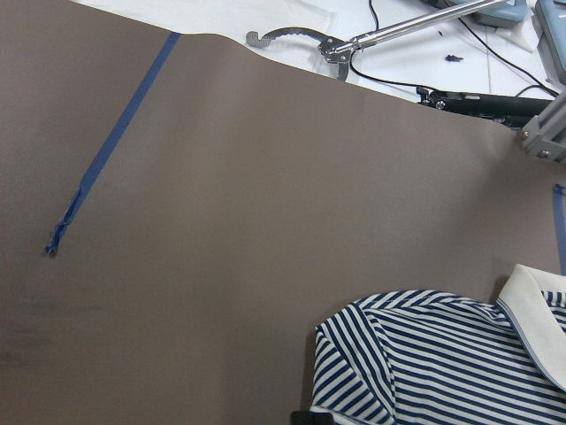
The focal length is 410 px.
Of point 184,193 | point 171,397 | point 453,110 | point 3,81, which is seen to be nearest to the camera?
point 171,397

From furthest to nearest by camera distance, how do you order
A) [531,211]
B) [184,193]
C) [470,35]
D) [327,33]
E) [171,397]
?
[470,35] → [327,33] → [531,211] → [184,193] → [171,397]

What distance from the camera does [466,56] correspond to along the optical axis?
25.94 inches

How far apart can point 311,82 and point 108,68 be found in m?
0.193

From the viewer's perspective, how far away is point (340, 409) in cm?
25.5

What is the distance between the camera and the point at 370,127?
1.300ft

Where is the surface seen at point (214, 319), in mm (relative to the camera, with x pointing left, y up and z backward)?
(47, -71, -280)

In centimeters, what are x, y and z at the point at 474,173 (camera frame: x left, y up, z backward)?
(-18.1, 3.9, -38.9)

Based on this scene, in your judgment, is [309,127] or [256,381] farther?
[309,127]

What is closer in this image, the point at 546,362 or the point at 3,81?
the point at 546,362

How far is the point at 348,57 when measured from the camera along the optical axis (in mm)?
578

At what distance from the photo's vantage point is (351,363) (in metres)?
0.269

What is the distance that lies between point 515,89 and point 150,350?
646 millimetres

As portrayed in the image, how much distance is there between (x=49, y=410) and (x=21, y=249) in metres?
0.109

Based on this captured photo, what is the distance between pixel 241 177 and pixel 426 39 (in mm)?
488

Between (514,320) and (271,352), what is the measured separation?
185mm

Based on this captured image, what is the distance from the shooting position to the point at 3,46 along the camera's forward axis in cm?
37.0

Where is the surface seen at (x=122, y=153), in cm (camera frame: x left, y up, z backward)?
(13.1, 5.0, -33.5)

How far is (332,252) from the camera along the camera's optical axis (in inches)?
12.67

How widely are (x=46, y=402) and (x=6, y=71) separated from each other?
11.08 inches

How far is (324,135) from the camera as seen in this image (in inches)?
15.00

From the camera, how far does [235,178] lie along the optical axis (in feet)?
1.118

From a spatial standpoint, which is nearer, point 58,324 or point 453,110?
point 58,324
